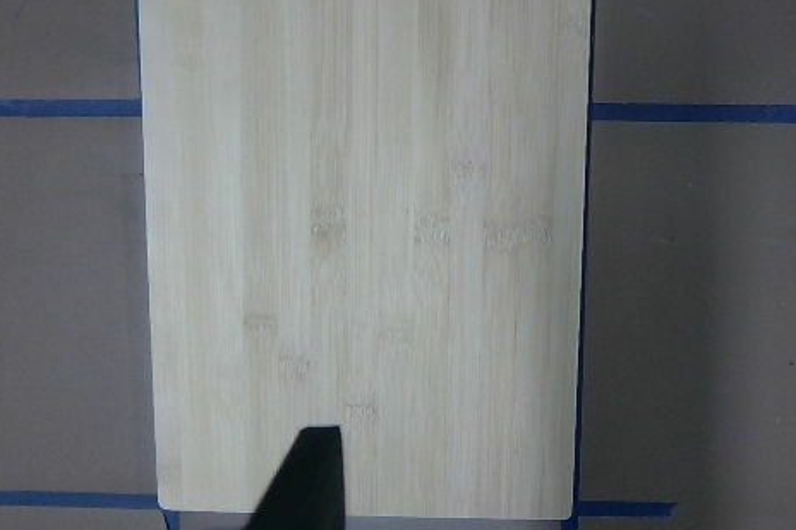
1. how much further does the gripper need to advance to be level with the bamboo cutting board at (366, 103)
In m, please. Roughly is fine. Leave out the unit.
0.28
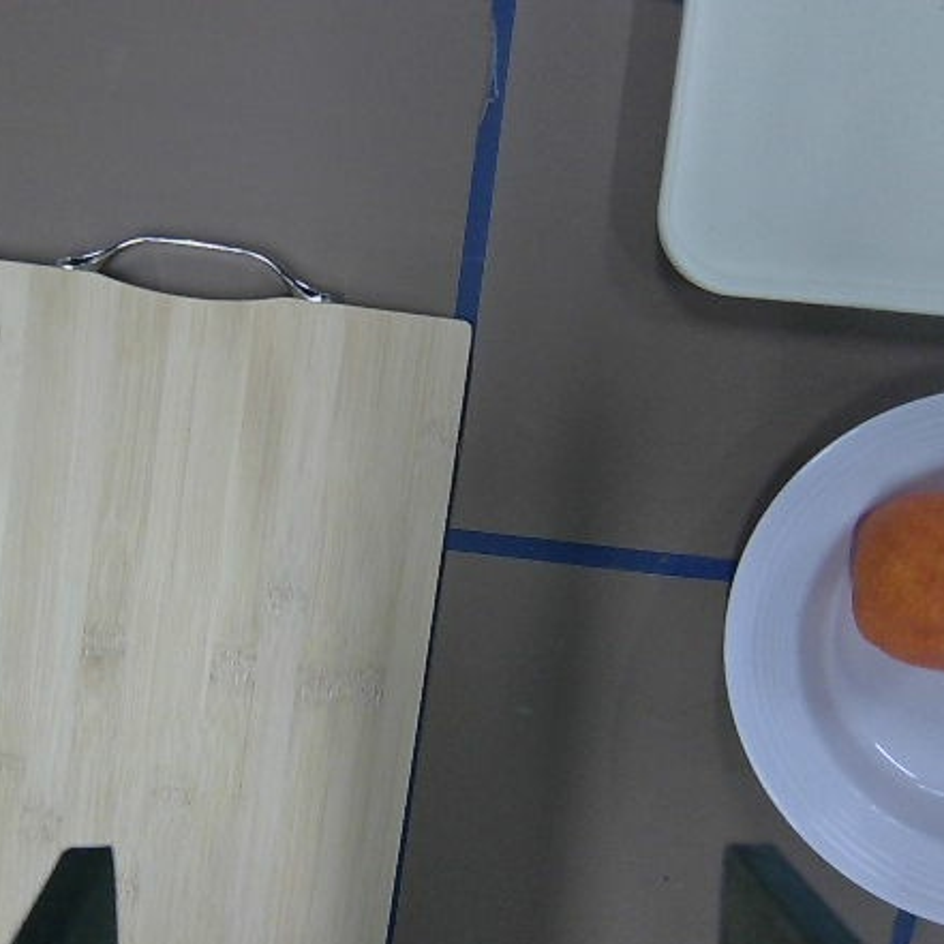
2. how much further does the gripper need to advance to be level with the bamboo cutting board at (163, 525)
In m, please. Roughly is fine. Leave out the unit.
0.27
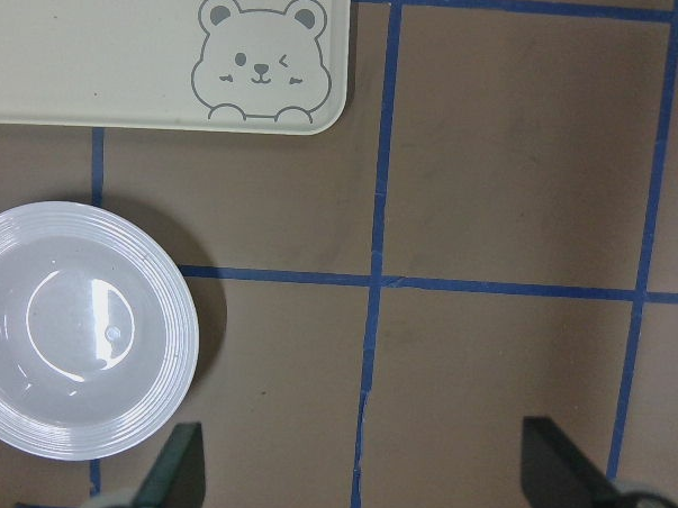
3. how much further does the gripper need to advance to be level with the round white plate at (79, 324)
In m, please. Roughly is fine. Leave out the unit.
0.30
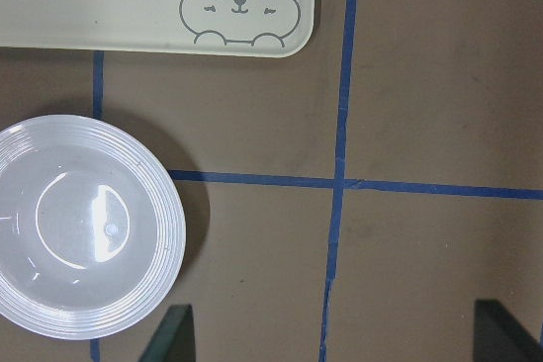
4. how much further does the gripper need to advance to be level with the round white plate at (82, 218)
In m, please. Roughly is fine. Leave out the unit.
0.30
